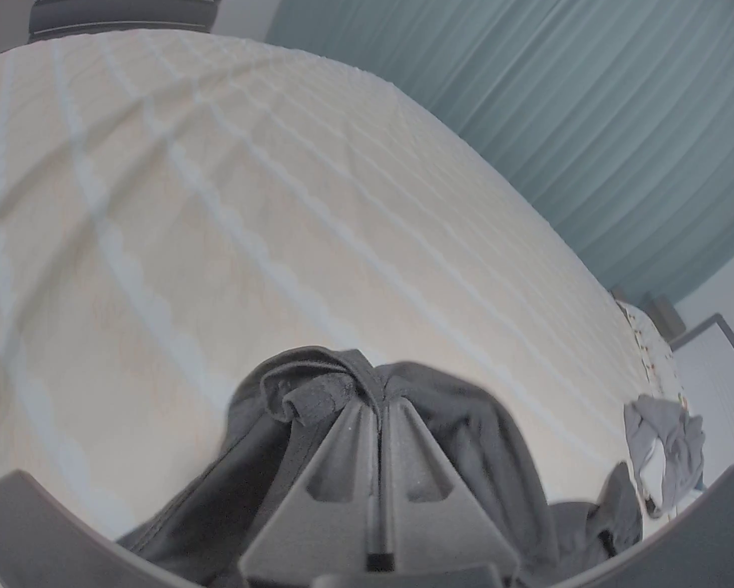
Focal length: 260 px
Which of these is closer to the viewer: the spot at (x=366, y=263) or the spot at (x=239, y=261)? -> the spot at (x=239, y=261)
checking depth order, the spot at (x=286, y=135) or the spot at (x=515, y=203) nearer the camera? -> The spot at (x=286, y=135) is closest.
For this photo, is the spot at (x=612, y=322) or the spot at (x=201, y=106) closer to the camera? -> The spot at (x=201, y=106), it seems.
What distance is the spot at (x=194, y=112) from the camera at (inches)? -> Its depth is about 7.8 inches.
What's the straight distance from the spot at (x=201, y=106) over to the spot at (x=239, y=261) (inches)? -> Straight line: 8.2 inches.
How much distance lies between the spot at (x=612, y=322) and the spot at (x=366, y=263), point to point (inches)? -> Estimated: 37.8 inches.
